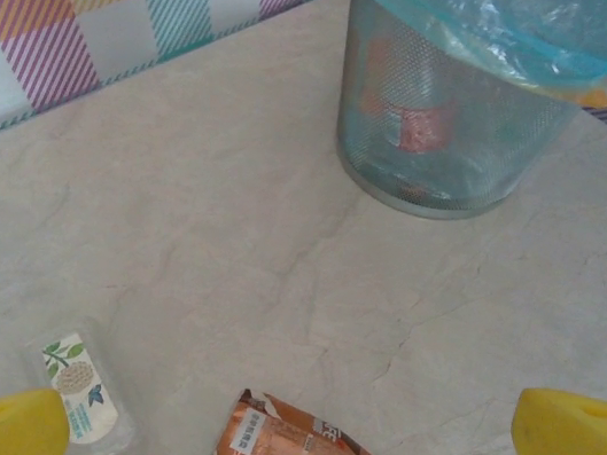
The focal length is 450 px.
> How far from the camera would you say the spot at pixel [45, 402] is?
I'd say 83 millimetres.
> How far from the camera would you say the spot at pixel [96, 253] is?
I'd say 419 millimetres.
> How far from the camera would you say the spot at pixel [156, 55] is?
I'd say 609 millimetres.
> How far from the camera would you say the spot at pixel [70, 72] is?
I'd say 542 millimetres.
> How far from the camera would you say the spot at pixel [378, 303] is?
I'd say 413 millimetres.
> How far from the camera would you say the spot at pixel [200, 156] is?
I'd say 501 millimetres.
